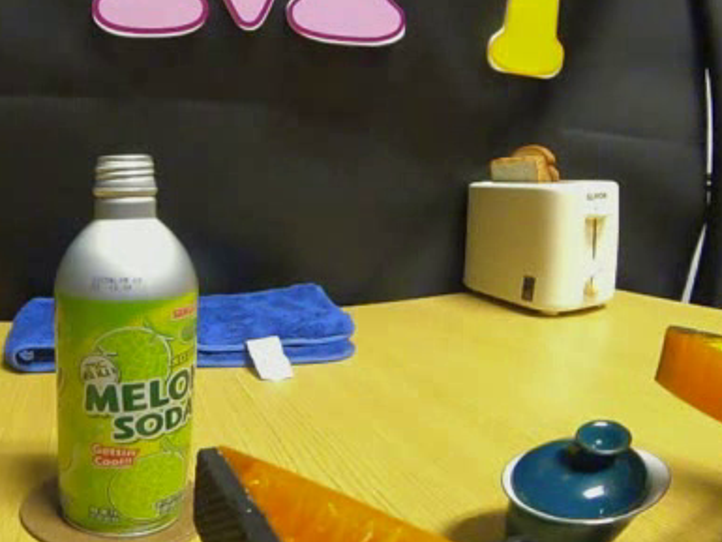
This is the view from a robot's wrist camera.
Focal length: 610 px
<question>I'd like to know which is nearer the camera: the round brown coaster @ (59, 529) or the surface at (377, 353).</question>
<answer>the round brown coaster @ (59, 529)</answer>
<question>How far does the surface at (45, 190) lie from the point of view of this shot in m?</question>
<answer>0.549 meters</answer>
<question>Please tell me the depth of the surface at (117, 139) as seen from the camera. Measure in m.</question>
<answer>0.571 meters</answer>
